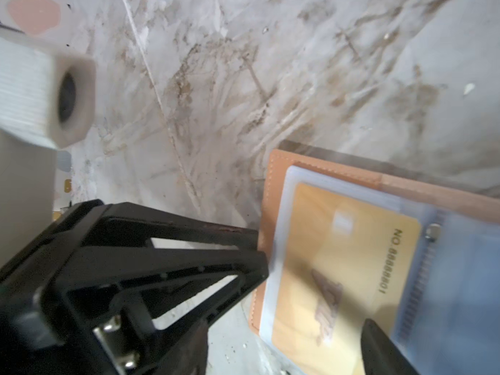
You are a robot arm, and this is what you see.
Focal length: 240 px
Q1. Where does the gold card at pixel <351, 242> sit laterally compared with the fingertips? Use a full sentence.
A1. With respect to the gripper tips, the lateral displacement of the gold card at pixel <351, 242> is 1.1 inches to the right.

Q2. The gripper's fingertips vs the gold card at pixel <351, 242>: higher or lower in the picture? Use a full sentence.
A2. In the picture, the gripper's fingertips appear lower than the gold card at pixel <351, 242>.

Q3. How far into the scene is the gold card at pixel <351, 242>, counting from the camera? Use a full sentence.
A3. The gold card at pixel <351, 242> is at a depth of 4.0 inches.

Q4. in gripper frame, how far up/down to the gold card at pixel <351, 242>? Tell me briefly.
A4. It's 1.0 inches up in the gripper's frame.

